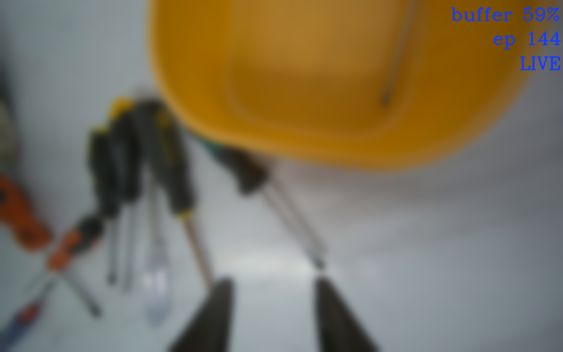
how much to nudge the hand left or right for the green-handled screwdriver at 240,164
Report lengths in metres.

0.026 m left.

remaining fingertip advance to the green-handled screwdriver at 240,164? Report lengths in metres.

0.068 m.

